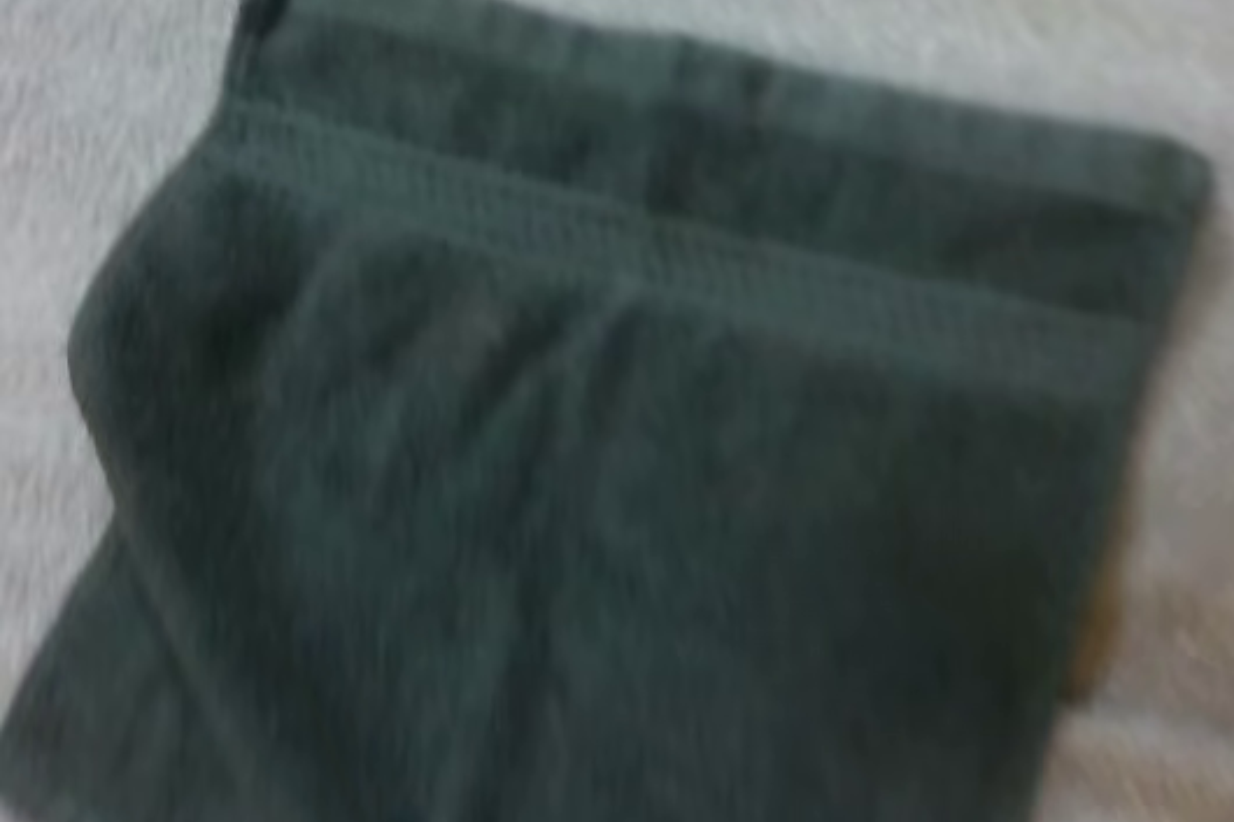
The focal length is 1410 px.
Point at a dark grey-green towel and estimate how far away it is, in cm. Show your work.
Location: (608, 422)
Edges: (88, 425), (1075, 634)
Span in pixels = √((1075 − 88)² + (634 − 425)²) = 1009 px
Actual span ≈ 29.9 cm
Depth = focal length × actual span / span in pixels = 1410 × 29.9 / 1009 = 41.8 cm
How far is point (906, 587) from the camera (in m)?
0.379
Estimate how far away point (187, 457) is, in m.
0.425
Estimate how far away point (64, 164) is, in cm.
44.1
